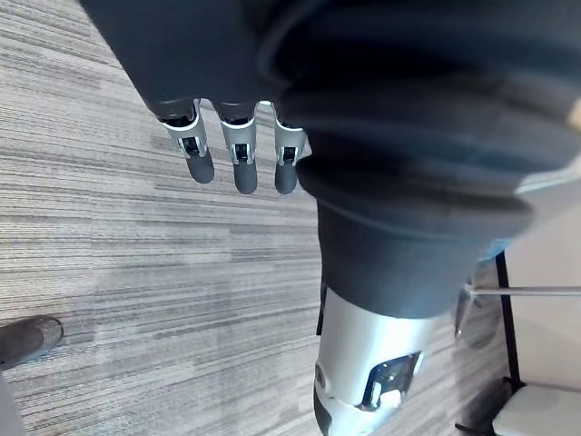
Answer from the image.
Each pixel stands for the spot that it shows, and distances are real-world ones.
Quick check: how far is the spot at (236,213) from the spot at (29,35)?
45.9 cm
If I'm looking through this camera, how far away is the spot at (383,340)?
7.6 cm
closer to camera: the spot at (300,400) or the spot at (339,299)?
the spot at (339,299)
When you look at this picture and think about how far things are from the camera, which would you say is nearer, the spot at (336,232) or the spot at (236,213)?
the spot at (336,232)
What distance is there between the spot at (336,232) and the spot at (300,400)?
75.3 cm
